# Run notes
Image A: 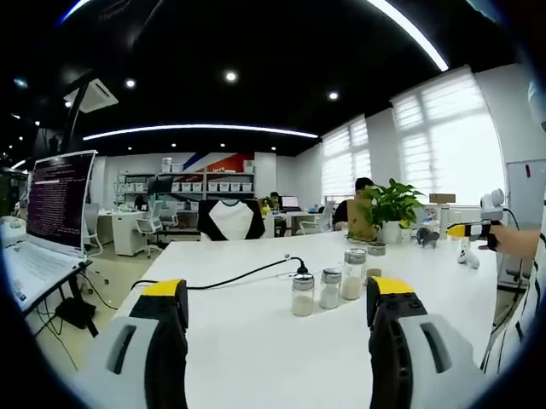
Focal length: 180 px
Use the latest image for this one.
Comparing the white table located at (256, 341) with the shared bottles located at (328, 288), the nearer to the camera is the white table.
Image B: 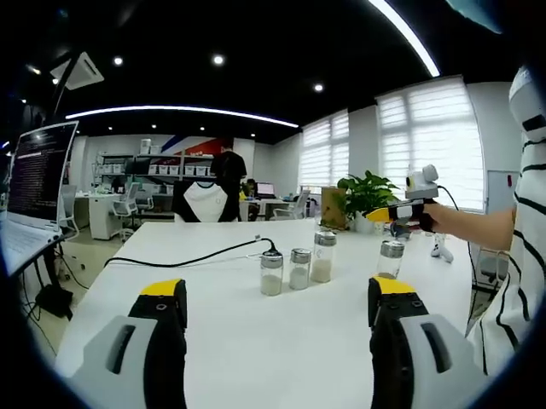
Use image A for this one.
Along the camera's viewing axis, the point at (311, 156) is 4903 millimeters out.
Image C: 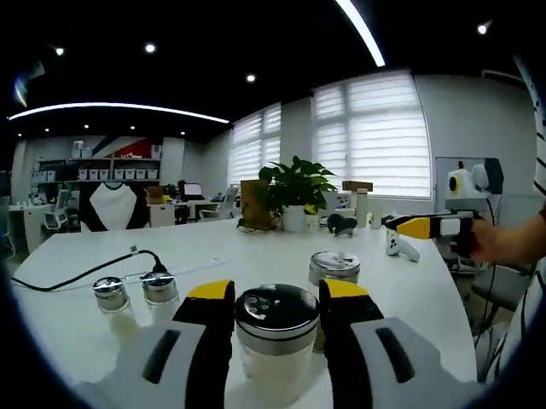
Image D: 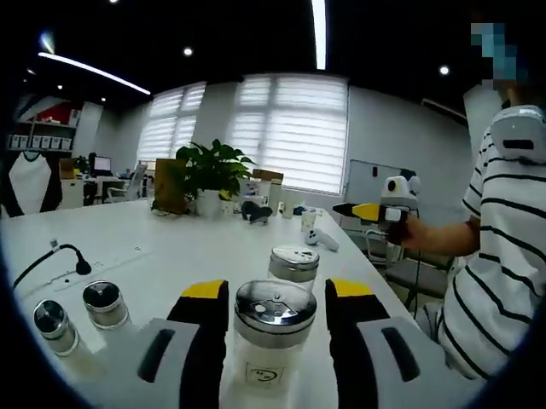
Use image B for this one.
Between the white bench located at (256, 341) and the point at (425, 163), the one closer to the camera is the white bench located at (256, 341).
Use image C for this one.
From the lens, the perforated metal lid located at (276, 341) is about 78 millimeters away.
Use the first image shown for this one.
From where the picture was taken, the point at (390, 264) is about 554 millimeters away.
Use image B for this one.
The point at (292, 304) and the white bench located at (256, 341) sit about 121 millimeters from each other.
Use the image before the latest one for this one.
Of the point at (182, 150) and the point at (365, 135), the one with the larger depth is the point at (182, 150).
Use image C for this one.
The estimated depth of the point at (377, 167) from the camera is 2016 millimeters.
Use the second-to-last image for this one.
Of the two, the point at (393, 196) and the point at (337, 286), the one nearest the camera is the point at (337, 286).
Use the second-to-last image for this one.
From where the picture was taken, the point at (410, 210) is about 1710 millimeters away.
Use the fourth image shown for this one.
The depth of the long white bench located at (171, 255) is 348 millimeters.
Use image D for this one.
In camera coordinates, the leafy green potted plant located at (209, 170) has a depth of 731 millimeters.
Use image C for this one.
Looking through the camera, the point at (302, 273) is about 406 millimeters away.
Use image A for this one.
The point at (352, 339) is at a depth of 225 millimeters.
